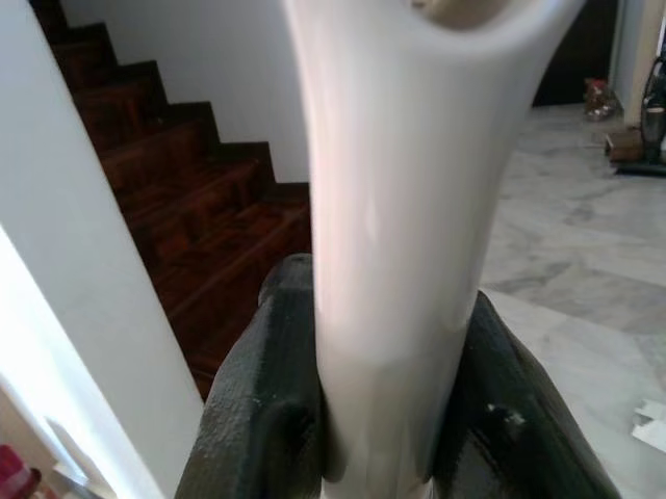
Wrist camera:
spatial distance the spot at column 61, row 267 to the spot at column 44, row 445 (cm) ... 69.5
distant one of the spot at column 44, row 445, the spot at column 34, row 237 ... spot at column 44, row 445
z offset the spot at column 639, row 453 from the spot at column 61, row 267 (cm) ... 30.2
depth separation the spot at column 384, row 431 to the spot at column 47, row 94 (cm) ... 47.9
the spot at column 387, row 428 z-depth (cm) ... 6.1
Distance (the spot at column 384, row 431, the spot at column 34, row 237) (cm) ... 62.7
